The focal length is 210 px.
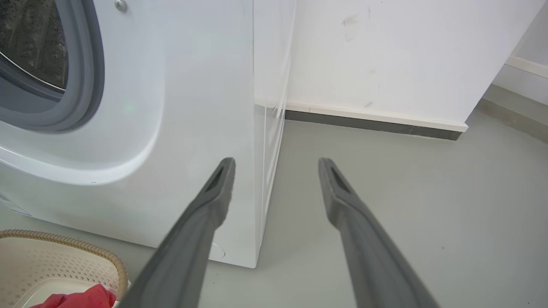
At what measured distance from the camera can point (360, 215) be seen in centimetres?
7.6

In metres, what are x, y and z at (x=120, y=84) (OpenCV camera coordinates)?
(-0.146, -0.065, 0.200)

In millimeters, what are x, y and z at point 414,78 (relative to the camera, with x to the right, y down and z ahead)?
(470, -243, 685)

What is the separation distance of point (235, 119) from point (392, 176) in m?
0.650

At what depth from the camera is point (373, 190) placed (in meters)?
0.622

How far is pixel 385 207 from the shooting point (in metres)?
0.580

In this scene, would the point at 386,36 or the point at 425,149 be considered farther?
the point at 425,149

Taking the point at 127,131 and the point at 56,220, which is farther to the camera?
the point at 56,220

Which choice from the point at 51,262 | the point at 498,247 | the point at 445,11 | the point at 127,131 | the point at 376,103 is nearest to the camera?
the point at 127,131

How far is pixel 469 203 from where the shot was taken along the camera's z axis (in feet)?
1.960

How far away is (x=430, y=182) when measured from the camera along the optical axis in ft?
2.148

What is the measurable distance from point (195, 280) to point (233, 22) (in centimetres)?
13.8

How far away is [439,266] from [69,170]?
0.743m

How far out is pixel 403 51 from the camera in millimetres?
642

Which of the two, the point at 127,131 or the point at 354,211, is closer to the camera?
the point at 354,211

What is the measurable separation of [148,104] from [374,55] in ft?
2.277

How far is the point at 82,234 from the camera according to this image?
1.527 feet

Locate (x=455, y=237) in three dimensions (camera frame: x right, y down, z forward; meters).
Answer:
(0.467, 0.219, 0.517)

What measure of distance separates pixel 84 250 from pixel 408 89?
0.930 metres

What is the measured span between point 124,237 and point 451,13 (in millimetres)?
988

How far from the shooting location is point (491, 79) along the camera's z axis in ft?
2.107

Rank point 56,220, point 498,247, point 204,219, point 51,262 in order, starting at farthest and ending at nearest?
point 498,247 → point 56,220 → point 51,262 → point 204,219

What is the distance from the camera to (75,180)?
0.303 meters
